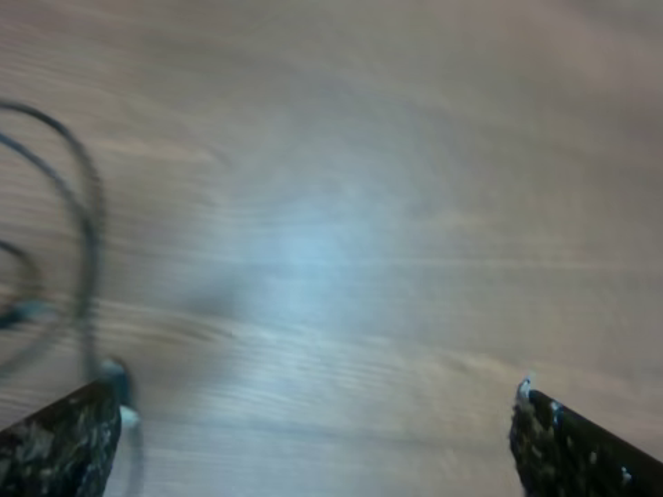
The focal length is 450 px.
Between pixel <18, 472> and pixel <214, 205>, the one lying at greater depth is pixel <214, 205>.
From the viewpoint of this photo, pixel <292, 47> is 14.5 in away.
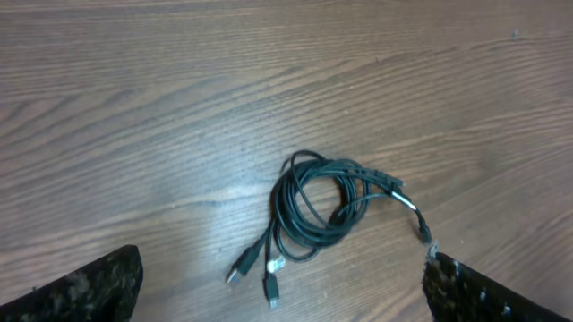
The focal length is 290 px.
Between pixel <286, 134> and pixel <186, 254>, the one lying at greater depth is pixel <286, 134>.
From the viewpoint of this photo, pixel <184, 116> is 11.7 in away.
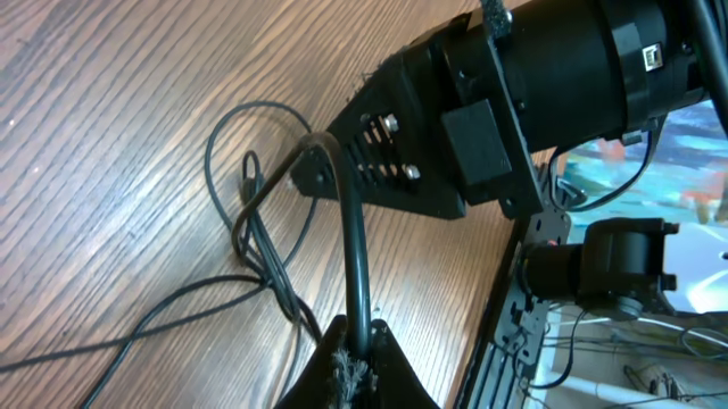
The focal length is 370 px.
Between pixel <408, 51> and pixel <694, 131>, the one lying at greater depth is pixel <694, 131>.
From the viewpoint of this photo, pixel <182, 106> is 12.1 in away.
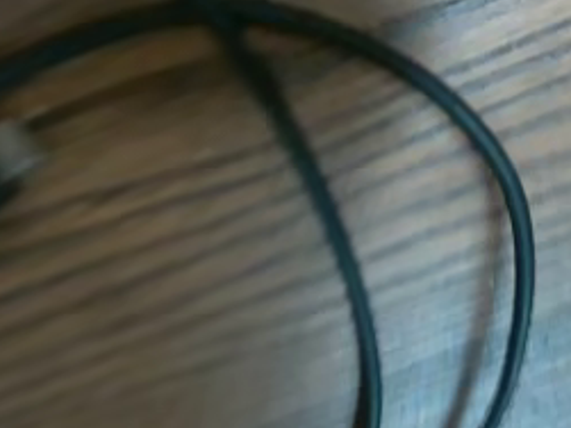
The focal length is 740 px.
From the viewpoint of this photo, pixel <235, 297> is 5.3 in away.
